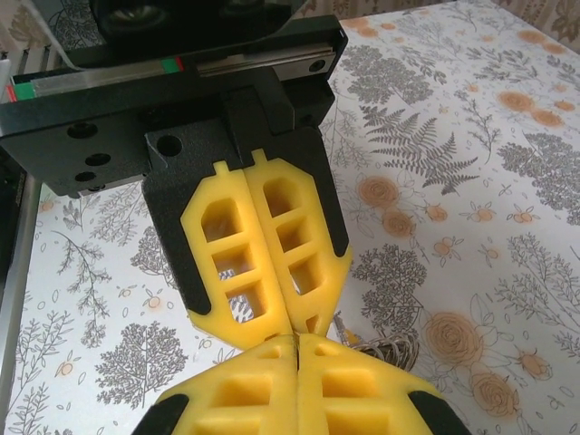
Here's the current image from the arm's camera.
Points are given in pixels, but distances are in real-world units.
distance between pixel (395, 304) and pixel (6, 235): 345 millimeters
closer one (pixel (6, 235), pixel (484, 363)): pixel (484, 363)
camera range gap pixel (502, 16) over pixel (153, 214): 478 millimeters
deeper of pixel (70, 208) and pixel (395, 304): pixel (70, 208)
